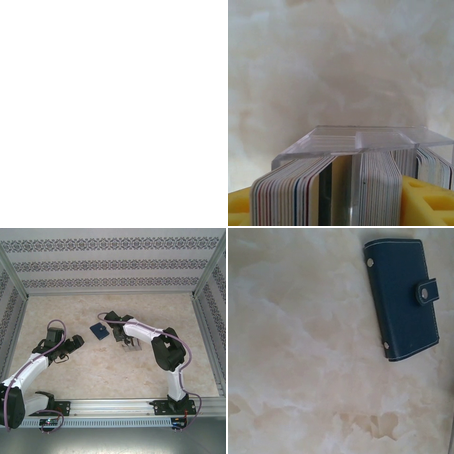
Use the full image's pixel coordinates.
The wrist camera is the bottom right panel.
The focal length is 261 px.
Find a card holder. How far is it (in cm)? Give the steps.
Position in the image: (401, 298)
Edge pixels: (393, 238), (417, 352)
Apparent size = √((417 - 393)² + (352 - 238)²) = 116 px
True size ≈ 10.4 cm
Depth = focal length · true size / apparent size = 261 · 10.4 / 116 = 23.4 cm
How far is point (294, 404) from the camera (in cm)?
19.5
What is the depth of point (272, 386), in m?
0.184
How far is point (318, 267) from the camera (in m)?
0.202
